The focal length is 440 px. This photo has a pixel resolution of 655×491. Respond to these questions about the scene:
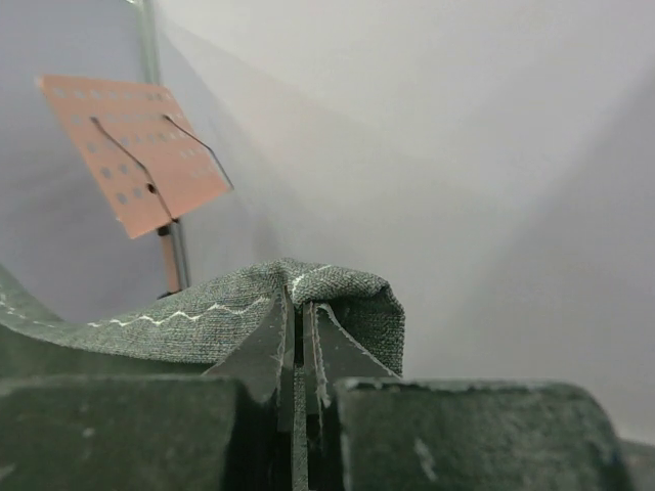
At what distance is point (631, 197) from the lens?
2.398 ft

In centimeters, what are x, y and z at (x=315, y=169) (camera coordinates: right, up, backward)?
(-2.6, 16.3, -95.1)

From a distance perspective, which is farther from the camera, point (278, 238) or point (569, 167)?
point (278, 238)

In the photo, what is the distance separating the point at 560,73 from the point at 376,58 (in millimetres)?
309

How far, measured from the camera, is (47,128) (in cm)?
87.0

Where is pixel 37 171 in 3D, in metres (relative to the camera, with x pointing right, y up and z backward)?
(-0.585, 0.149, -0.858)

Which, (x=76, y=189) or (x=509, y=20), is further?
(x=76, y=189)

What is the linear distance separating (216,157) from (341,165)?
0.294m

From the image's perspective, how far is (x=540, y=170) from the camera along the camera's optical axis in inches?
30.56

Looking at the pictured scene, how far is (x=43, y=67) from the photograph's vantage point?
2.811ft

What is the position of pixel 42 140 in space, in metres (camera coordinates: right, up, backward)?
(-0.578, 0.212, -0.863)

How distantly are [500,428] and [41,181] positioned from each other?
3.397 ft

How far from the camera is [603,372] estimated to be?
2.673 ft

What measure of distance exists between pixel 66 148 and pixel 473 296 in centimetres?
89.5

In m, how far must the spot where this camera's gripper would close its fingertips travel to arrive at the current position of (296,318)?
0.033

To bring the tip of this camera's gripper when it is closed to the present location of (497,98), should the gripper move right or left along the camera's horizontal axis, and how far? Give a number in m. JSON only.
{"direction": "right", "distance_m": 0.299}

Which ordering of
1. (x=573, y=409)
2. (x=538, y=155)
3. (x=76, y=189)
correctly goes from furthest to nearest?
1. (x=76, y=189)
2. (x=538, y=155)
3. (x=573, y=409)

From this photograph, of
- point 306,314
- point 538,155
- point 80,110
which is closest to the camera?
point 306,314

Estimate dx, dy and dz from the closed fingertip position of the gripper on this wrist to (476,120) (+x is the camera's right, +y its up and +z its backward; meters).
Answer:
(0.271, 0.238, -0.643)

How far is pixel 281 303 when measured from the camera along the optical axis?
12.5cm

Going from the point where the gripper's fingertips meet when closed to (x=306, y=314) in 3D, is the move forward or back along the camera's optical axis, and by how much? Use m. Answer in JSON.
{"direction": "back", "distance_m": 0.032}

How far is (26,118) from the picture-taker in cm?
83.1

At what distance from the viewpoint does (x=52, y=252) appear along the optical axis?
893 millimetres

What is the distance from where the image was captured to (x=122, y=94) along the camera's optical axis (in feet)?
2.433

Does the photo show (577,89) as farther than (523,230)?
No

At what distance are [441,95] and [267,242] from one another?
0.509 m

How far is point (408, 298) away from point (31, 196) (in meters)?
0.797
